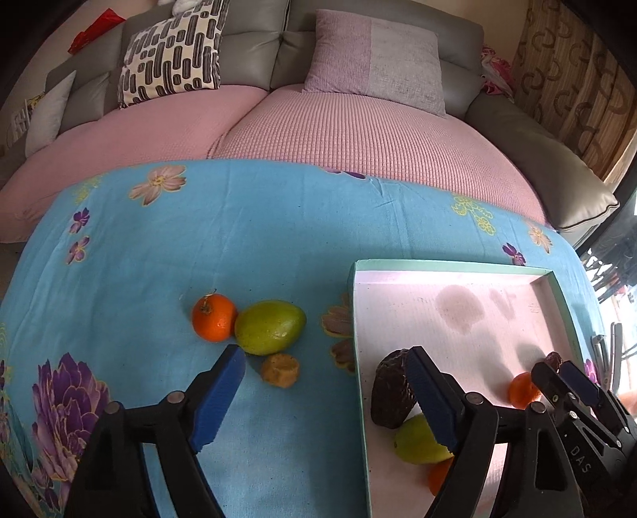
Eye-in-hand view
The depth of pixel 222,226 is 0.23 metres.
In the depth comparison of pixel 304,75 and pixel 337,244, the closer one is pixel 337,244.
Seen from the camera, pixel 218,284 lies at a depth of 0.20 metres.
As far as I can tell, pixel 116,222 is 0.21 metres from the camera.
In this photo, of pixel 306,261 and pixel 429,234, the more distant one is pixel 429,234.
Pixel 116,222 and pixel 222,226 sit about 0.15 metres from each other.
The distance of pixel 429,234 from pixel 306,261 is about 0.14 metres.
